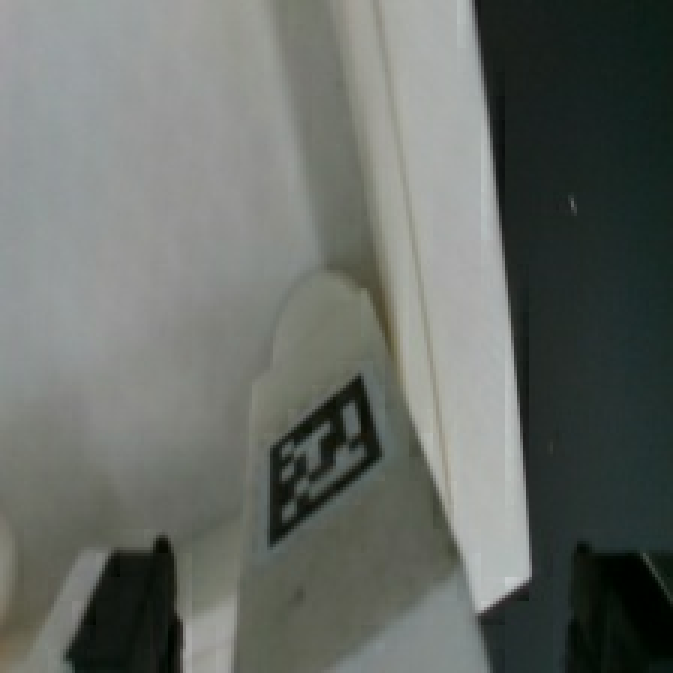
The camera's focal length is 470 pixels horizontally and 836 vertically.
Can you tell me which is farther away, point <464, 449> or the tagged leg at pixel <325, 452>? point <464, 449>
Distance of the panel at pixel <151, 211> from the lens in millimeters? 131 mm
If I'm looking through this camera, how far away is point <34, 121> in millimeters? 124 mm
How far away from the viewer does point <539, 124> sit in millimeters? 144 mm
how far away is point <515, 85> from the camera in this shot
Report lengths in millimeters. 141 mm
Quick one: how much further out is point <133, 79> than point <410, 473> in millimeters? 55 mm
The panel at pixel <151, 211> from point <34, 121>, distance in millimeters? 31 mm
